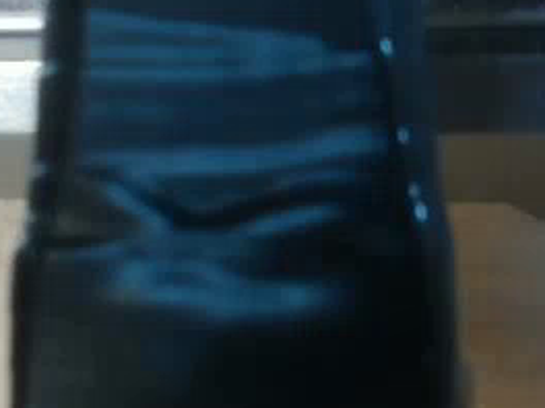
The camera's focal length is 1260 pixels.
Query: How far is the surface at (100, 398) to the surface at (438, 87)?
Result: ~10.9 cm
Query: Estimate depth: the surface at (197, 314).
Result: It's roughly 8.3 cm from the lens.
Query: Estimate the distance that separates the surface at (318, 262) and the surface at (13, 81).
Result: Around 11.1 cm, point to point.
